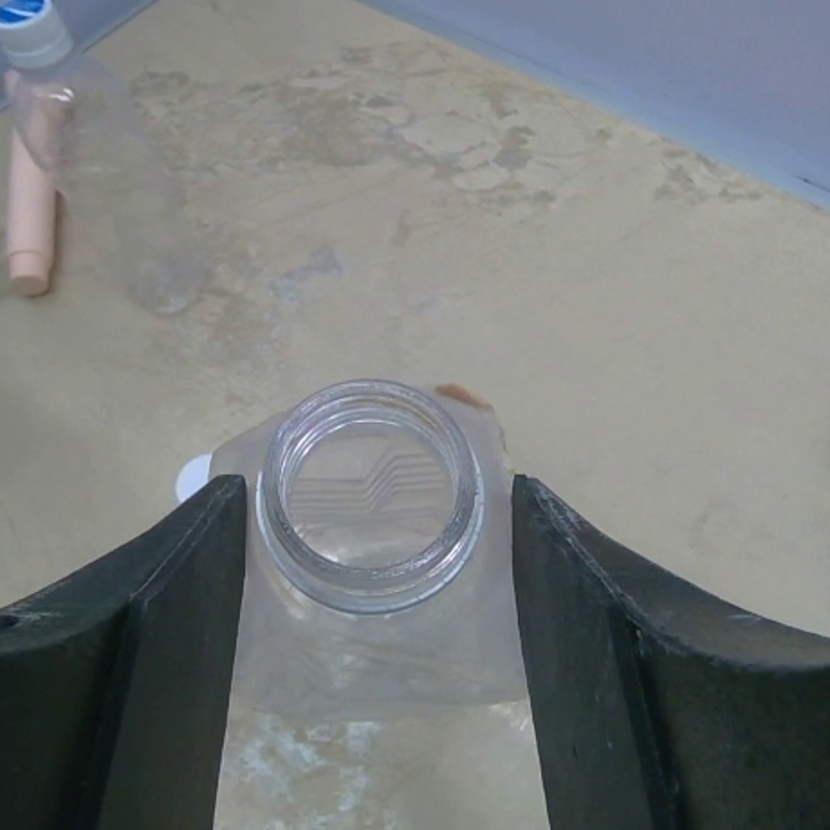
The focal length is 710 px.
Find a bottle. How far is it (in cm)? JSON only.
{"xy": [74, 112], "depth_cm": 36.8}
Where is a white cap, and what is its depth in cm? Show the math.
Position in the image: (35, 36)
Edges: (1, 46), (60, 17)
Size in pixels = √((60 - 1)² + (46 - 17)²) = 66 px
Real size ≈ 3.1 cm
Distance = focal length · real size / size in pixels = 710 · 3.1 / 66 = 33.3 cm
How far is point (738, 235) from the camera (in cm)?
49.5
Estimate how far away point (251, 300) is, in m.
0.50
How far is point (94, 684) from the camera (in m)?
0.07
